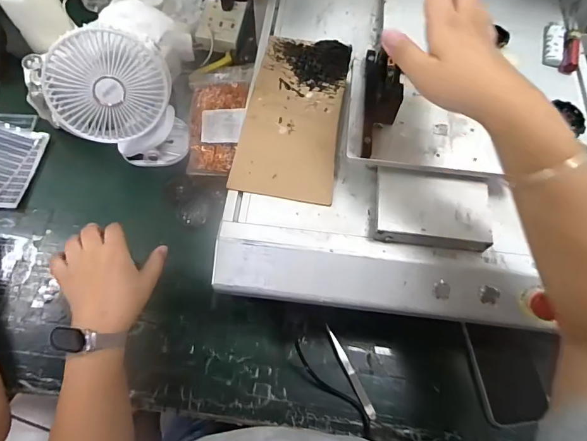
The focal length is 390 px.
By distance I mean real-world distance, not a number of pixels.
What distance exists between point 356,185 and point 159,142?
0.32 m

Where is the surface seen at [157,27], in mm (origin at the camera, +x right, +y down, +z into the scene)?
(-221, -313, 632)

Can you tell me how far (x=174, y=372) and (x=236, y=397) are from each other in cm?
8.6

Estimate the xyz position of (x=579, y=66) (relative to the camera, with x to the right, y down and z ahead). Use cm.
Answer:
(39.2, -21.2, 53.3)

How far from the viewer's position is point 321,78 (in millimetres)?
507

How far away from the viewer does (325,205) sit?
1.455 ft

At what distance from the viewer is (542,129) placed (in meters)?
0.29

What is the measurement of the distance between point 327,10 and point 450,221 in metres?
0.37

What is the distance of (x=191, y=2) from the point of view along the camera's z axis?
75.0 cm

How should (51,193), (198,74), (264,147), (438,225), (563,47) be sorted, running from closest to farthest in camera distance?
1. (438,225)
2. (264,147)
3. (563,47)
4. (51,193)
5. (198,74)

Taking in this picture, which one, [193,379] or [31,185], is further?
[31,185]

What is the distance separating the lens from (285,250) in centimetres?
42.5

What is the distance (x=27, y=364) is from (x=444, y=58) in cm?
60.0

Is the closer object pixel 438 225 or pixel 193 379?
pixel 438 225

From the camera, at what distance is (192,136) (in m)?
0.63

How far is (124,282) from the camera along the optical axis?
41.4cm

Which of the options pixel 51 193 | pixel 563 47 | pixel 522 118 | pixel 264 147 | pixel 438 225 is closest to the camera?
pixel 522 118

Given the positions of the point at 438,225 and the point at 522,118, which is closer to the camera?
the point at 522,118

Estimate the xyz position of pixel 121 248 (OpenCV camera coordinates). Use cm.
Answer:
(-19.2, 3.2, 43.4)

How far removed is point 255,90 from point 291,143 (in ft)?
0.32

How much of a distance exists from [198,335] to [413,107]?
396 millimetres

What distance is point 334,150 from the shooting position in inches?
18.32

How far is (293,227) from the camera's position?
43.3 centimetres
